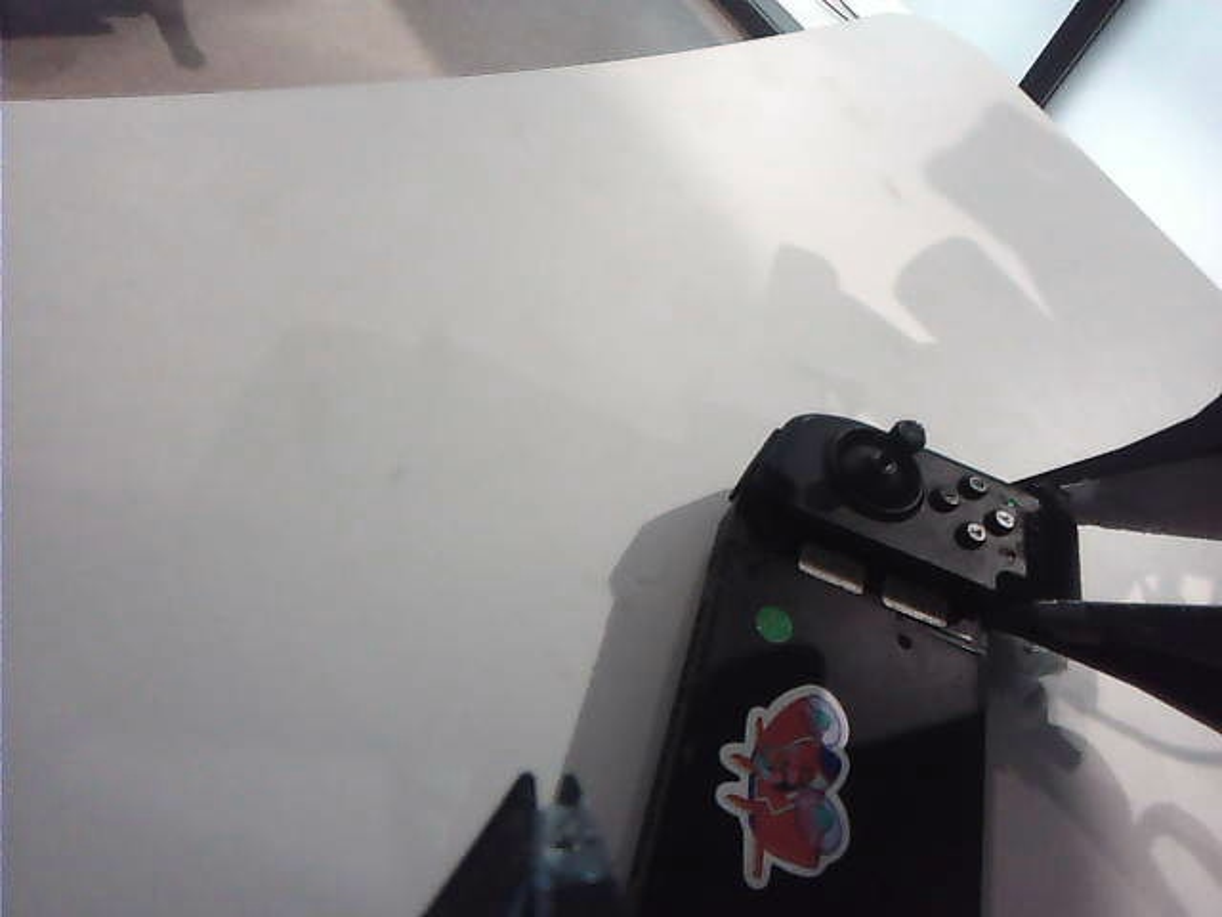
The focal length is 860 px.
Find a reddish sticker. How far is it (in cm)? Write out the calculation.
Location: (787, 763)
Edge pixels: (780, 696), (783, 868)
Span in pixels = √((783 − 780)² + (868 − 696)²) = 172 px
Real span ≈ 4.0 cm
Depth = focal length × real span / span in pixels = 860 × 4.0 / 172 = 20.0 cm
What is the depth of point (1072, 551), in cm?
26.2
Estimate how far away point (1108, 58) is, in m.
1.283
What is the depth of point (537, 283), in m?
0.314
